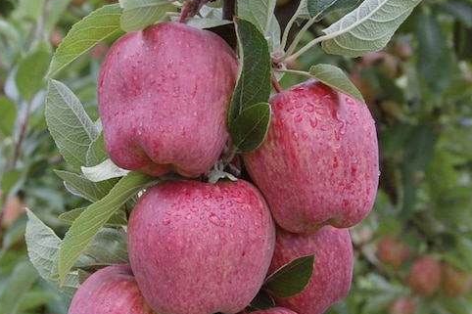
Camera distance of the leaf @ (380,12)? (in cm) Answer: Somewhere near 61 centimeters.
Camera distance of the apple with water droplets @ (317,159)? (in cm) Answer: Somewhere near 59 centimeters.
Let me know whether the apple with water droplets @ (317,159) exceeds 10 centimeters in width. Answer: No
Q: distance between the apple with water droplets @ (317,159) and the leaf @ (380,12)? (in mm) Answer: Somewhere around 87 millimeters.
